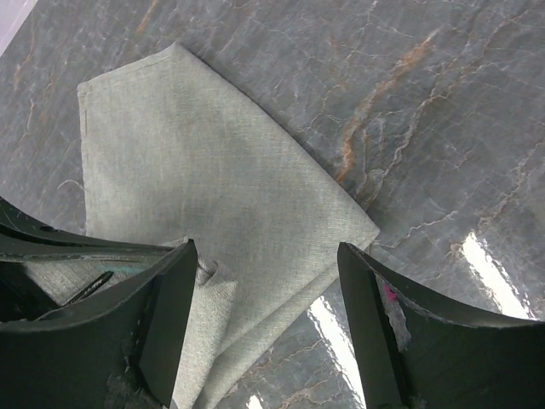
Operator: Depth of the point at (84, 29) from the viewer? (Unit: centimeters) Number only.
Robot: 38.4
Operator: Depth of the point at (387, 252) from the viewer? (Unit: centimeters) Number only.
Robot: 23.2
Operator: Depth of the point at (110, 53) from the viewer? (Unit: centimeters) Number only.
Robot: 36.4
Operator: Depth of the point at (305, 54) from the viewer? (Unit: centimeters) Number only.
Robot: 26.1
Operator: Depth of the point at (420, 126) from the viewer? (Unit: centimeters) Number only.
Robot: 22.3
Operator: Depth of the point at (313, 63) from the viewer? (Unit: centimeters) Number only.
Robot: 25.7
